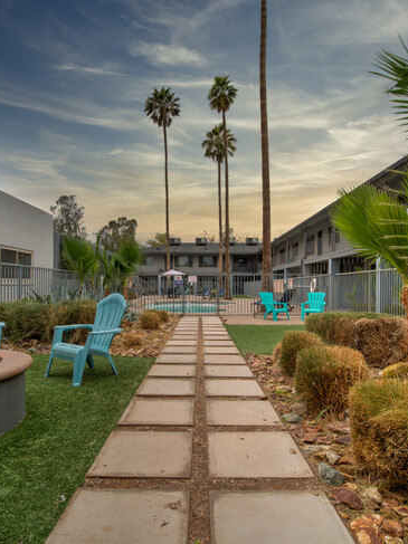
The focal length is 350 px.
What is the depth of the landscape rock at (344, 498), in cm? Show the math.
Opposite edges: (331, 490), (362, 505)
Real span ≈ 19.0 cm
Span in the image = √((362 − 331)² + (505 − 490)²) = 34 px
Depth = focal length × real span ÷ span in the image = 350 × 19.0 ÷ 34 = 195.6 cm
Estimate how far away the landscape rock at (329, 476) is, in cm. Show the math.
Opposite edges: (318, 466), (344, 483)
Real span ≈ 18.9 cm
Span in the image = √((344 − 318)² + (483 − 466)²) = 31 px
Depth = focal length × real span ÷ span in the image = 350 × 18.9 ÷ 31 = 213.4 cm
